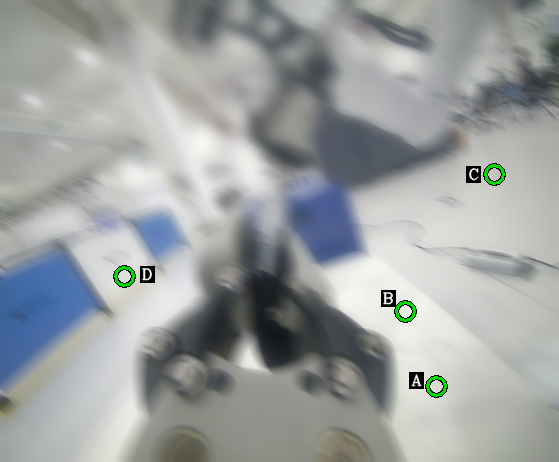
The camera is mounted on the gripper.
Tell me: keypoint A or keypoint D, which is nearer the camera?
Keypoint A is in front.
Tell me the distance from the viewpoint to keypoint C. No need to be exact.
7ft.
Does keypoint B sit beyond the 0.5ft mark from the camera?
yes
